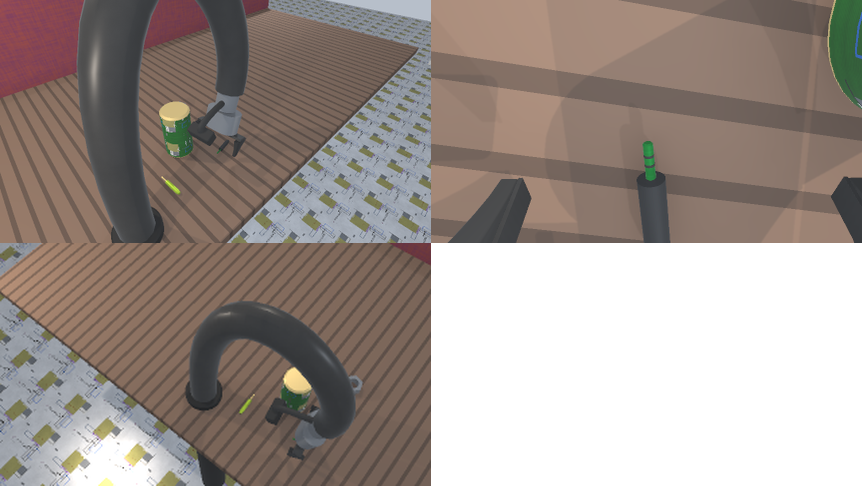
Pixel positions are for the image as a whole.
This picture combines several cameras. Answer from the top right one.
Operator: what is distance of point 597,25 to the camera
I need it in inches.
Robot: around 3.6 in
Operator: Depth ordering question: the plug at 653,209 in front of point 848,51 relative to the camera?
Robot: no
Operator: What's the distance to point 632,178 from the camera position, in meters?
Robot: around 0.112 m
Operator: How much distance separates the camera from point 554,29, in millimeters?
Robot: around 91 mm
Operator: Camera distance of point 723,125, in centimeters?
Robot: around 10.3 cm
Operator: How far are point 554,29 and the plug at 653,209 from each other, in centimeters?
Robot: around 6.6 cm
